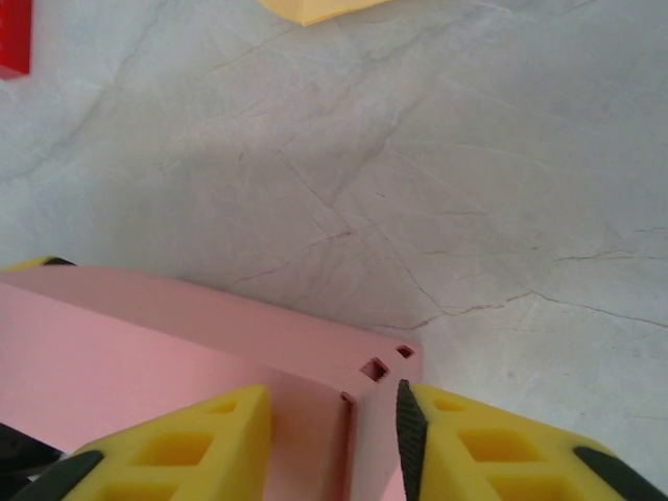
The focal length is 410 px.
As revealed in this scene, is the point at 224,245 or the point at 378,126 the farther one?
the point at 224,245

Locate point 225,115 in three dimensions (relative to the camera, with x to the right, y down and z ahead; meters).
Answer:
(-0.057, -0.076, 0.227)

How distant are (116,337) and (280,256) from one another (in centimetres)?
10.5

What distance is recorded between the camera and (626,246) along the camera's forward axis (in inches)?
5.93

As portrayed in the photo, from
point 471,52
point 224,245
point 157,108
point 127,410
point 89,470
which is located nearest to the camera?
point 89,470

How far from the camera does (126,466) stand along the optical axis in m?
0.060

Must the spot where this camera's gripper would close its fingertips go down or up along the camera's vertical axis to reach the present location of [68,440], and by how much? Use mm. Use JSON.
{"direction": "down", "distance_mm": 20}

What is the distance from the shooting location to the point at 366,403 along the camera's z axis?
0.095 m

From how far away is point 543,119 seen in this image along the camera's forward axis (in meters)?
0.163

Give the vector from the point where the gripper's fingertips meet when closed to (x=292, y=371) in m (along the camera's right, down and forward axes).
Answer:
(-0.010, -0.007, 0.002)

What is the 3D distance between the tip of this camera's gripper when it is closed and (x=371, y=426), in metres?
0.013

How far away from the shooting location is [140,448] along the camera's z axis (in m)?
0.064

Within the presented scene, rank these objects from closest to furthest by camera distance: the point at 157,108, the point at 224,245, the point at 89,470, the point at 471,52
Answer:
the point at 89,470 → the point at 471,52 → the point at 224,245 → the point at 157,108

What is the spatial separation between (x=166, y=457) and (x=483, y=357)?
0.136 metres

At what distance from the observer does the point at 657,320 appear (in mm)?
147

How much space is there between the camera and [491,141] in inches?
6.72

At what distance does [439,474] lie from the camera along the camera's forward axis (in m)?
0.061

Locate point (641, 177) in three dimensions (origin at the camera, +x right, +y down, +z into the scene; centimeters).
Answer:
(11.5, -2.7, 14.9)

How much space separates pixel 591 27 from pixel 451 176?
75 mm

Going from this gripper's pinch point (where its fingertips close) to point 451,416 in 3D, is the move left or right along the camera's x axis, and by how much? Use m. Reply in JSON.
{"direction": "right", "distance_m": 0.020}

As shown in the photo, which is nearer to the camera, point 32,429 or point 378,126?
point 32,429

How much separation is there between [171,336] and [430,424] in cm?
7.1

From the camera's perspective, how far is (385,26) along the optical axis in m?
0.190

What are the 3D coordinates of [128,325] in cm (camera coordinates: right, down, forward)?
(-5.6, 2.0, 11.3)

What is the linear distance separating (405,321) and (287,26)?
0.161 meters

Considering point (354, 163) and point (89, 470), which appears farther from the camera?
point (354, 163)

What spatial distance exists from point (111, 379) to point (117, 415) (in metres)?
0.010
